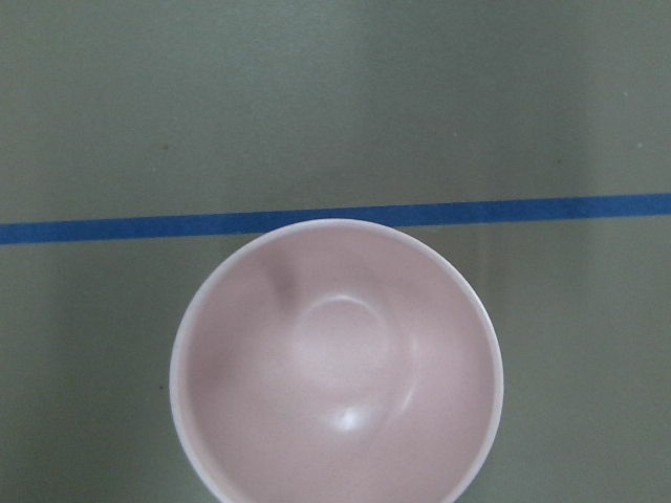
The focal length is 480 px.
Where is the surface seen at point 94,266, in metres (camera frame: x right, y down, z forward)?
(-0.115, 0.008, 0.231)

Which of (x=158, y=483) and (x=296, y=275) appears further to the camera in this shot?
(x=158, y=483)

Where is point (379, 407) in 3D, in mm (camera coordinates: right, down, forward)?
(19, 70, 214)

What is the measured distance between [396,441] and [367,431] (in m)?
0.01

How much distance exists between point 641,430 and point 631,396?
17mm

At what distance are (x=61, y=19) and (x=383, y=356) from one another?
0.706ft

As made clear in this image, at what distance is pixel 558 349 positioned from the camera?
0.23 meters

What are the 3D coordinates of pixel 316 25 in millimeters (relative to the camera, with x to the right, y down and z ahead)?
(-9, -102, 221)

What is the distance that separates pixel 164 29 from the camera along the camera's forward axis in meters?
0.22

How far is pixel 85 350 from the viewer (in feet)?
0.77

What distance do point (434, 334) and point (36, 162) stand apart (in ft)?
0.66

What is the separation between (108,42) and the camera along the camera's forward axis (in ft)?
0.73

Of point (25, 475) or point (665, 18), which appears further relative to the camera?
point (25, 475)

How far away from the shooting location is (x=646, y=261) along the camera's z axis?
0.731 ft

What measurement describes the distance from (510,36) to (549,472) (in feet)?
0.67

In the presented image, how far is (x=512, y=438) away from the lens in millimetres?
230

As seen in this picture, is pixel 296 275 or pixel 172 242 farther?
pixel 172 242

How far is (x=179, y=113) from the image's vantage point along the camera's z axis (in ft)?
0.74

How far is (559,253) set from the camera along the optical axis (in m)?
0.22

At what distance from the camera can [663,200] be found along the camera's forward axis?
0.724ft
